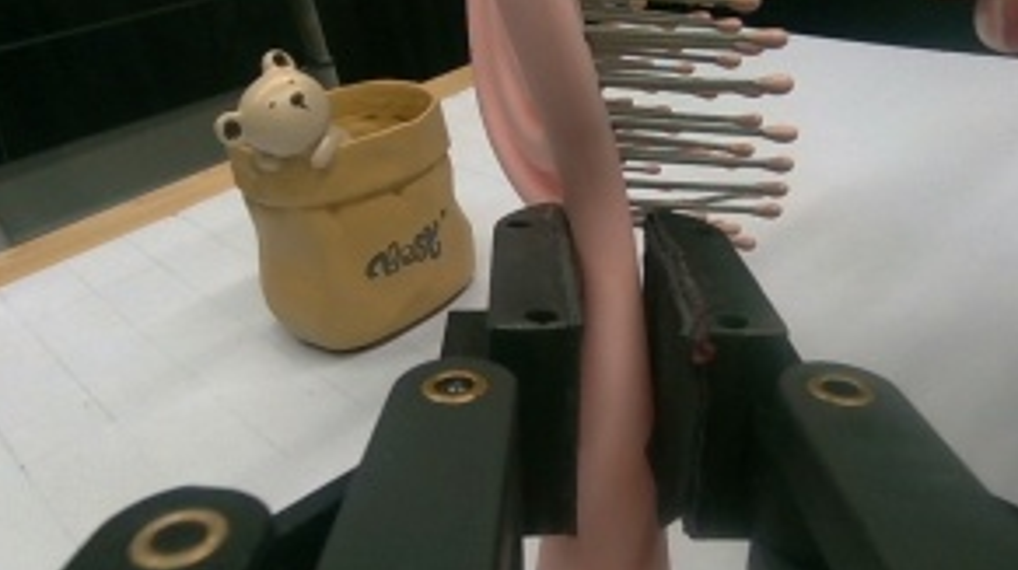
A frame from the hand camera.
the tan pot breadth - 7.3 centimetres
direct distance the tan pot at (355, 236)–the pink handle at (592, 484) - 19.2 centimetres
